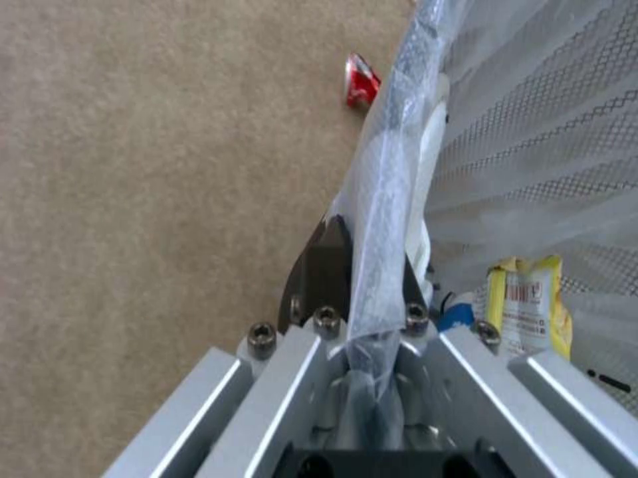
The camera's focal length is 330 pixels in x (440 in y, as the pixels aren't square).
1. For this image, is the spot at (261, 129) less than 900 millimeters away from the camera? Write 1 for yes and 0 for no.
1
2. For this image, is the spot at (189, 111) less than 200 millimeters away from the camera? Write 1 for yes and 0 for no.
0
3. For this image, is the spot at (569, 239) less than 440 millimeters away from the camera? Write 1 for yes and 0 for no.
1
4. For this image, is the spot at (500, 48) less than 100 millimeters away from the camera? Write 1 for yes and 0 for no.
0
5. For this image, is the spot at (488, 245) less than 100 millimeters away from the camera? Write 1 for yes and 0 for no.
0
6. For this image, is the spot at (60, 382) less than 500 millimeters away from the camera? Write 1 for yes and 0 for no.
1
